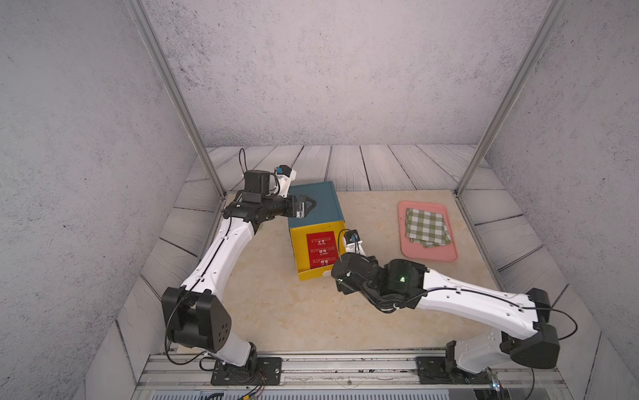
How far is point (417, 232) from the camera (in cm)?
106.0
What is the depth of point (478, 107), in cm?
95.7
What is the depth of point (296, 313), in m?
0.864
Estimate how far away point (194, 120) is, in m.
0.986
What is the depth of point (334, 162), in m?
1.149
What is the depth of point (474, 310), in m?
0.421
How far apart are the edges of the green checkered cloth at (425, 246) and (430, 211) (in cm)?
17.8
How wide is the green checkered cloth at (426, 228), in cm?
18.3
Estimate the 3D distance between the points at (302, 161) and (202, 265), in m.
0.757
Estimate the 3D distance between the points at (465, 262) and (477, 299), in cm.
64.2
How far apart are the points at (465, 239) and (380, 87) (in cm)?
70.0
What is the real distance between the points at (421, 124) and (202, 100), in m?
0.844
